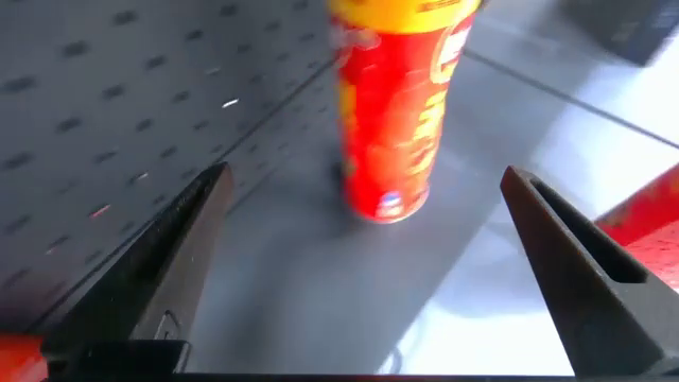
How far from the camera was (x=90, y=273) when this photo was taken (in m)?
0.23

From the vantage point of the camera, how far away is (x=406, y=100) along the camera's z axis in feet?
0.57

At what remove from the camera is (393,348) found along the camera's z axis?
23.0cm

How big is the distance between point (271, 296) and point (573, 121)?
29.9 cm

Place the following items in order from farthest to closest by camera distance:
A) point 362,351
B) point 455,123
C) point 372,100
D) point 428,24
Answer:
1. point 455,123
2. point 362,351
3. point 372,100
4. point 428,24

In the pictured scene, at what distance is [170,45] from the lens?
187 mm

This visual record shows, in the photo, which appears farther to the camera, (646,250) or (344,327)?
(344,327)

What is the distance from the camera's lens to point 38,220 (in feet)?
0.61

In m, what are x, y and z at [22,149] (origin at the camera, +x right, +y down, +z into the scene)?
(-0.148, -0.022, 0.161)

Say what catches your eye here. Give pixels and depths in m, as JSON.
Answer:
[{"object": "shelf", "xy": [479, 277], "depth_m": 0.247}]

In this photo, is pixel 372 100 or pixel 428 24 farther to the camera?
pixel 372 100

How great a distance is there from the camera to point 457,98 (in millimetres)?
322

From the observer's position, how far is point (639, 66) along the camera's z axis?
0.34m

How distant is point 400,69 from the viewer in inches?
6.26

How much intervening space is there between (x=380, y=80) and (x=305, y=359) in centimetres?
18.2

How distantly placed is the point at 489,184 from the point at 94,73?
0.27 meters

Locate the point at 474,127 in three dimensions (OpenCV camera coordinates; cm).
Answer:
(12.1, -6.0, 30.5)

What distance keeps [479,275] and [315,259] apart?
0.391 ft
